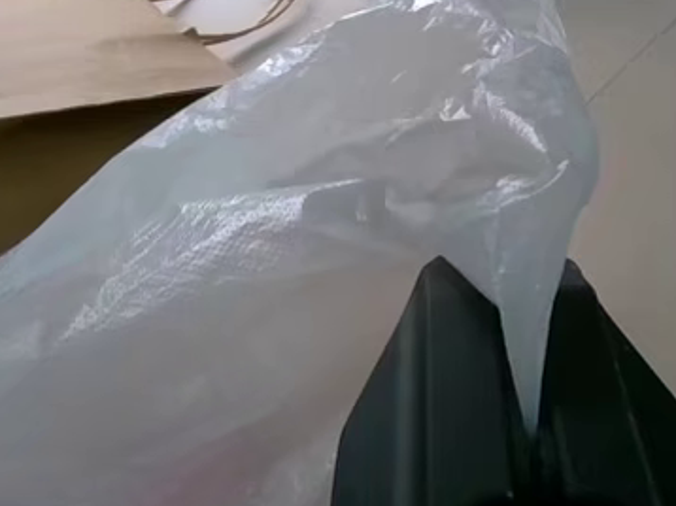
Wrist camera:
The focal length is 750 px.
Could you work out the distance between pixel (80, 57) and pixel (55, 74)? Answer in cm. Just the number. 2.5
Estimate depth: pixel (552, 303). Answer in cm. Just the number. 6.9
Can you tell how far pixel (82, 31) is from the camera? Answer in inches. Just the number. 16.9
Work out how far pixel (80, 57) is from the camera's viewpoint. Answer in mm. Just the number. 403
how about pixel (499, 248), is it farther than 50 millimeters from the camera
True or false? true
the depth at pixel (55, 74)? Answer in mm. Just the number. 383
